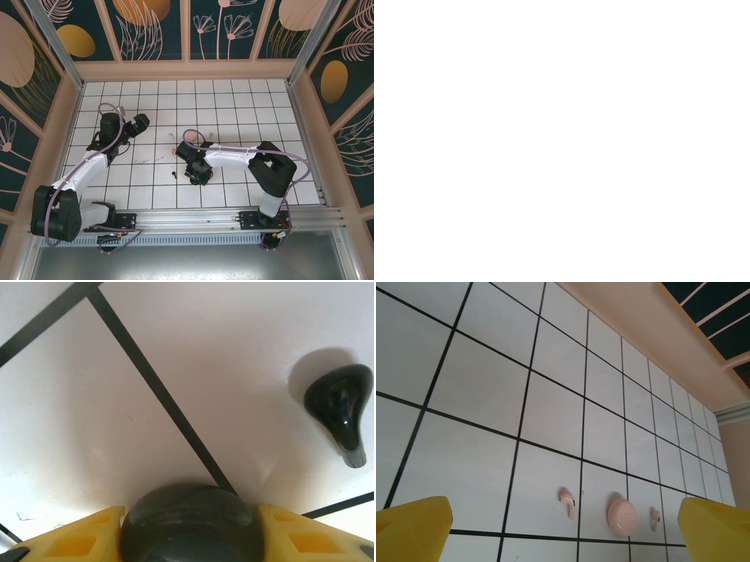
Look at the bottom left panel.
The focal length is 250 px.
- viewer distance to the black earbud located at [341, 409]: 6 centimetres
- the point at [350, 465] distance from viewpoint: 7 centimetres
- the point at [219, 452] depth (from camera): 8 centimetres
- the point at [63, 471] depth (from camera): 9 centimetres
